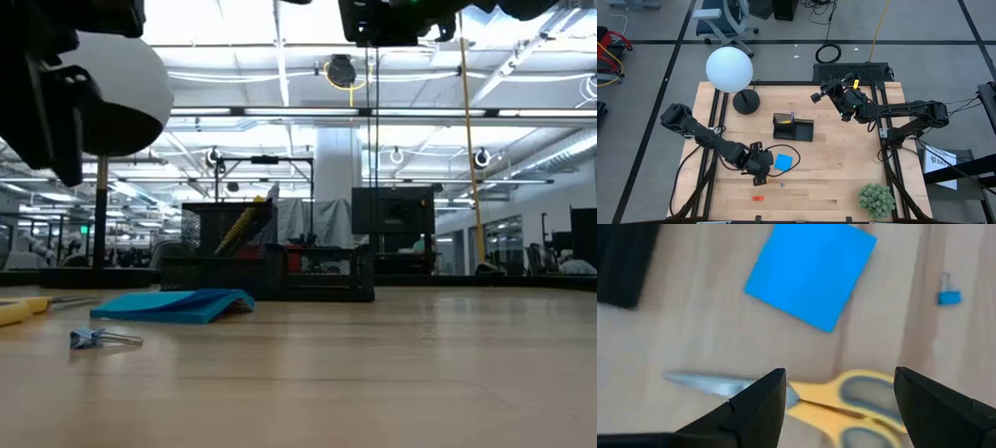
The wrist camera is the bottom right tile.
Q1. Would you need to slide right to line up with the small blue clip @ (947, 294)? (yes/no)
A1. Yes.

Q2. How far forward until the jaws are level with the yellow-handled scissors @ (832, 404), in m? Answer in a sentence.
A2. Along the tool axis, the yellow-handled scissors @ (832, 404) sits beyond the tool tip by 0.057 m.

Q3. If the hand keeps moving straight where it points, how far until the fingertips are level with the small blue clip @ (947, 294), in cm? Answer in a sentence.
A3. Along the gripper's pointing direction, the small blue clip @ (947, 294) lies ahead of the fingertips by 9.3 cm.

